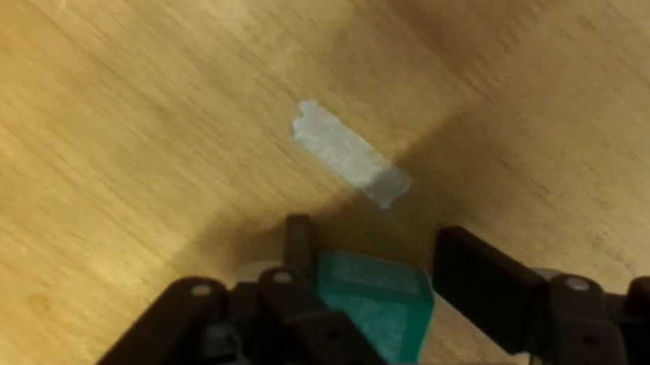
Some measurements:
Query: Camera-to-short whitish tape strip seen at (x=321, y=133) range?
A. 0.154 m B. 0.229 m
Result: A. 0.154 m
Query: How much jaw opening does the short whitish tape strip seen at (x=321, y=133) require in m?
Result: 0.013 m
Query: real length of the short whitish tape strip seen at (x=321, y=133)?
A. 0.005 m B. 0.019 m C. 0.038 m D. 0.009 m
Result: C. 0.038 m
